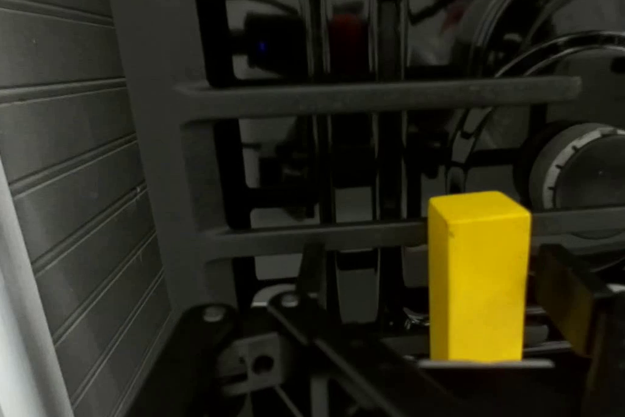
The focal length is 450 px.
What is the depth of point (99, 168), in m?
0.305
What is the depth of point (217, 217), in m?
0.160
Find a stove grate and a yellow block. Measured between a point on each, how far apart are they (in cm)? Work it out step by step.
Stove grate: at (285, 239), depth: about 16.4 cm
Yellow block: at (484, 286), depth: about 14.4 cm
Offset in the image plane: about 6.9 cm
Depth offset = 16.4 - 14.4 = 2.0 cm
Straight-line distance = sqrt(offset in the image plane^2 + depth offset^2) = sqrt(6.9^2 + 2.0^2) = 7.2 cm
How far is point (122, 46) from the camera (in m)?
0.134
